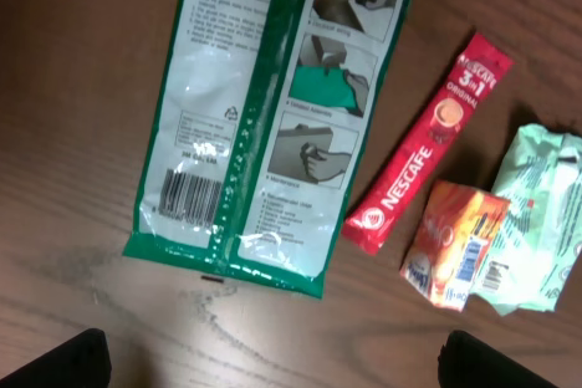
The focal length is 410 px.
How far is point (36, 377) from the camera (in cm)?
7.1
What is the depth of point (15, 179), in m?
0.264
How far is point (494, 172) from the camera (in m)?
0.282
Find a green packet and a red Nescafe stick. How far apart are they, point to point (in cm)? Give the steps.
Green packet: pixel (557, 178), depth ≈ 26.3 cm
Red Nescafe stick: pixel (483, 65), depth ≈ 25.7 cm
Offset across the image ≈ 8.9 cm
Depth offset = 26.3 − 25.7 = 0.6 cm
Straight-line distance = √(offset across the image² + depth offset²) = √(8.9² + 0.6²) = 8.9 cm
